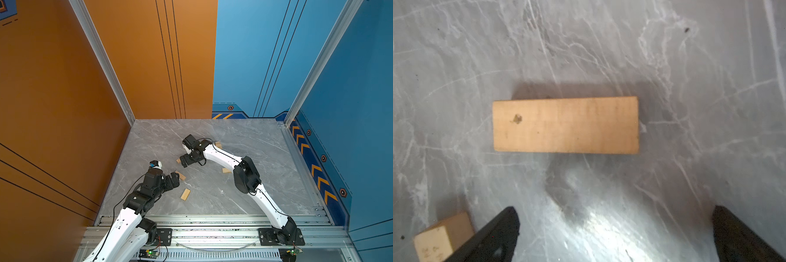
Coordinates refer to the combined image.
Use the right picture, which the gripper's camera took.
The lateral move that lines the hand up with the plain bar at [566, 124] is 2.2 centimeters left.
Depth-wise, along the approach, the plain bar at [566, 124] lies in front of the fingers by 2.1 centimeters.
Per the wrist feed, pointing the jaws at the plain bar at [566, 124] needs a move up.
